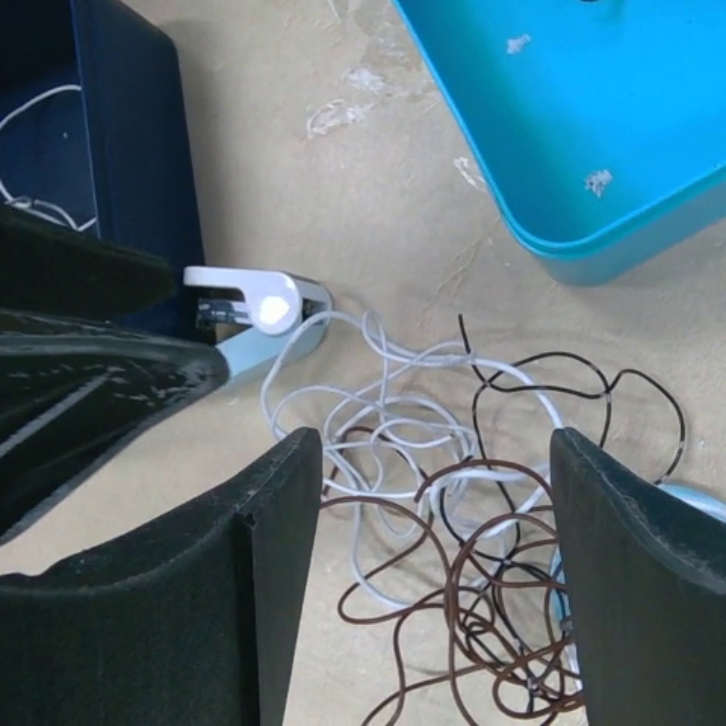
1. Compared with the jaws, is the teal bin at x=645, y=109 on the left or the right?
right
2. What is the forward (approach-axis) distance from the jaw tips to the teal bin at x=645, y=109? [centimetres]
14.9 cm
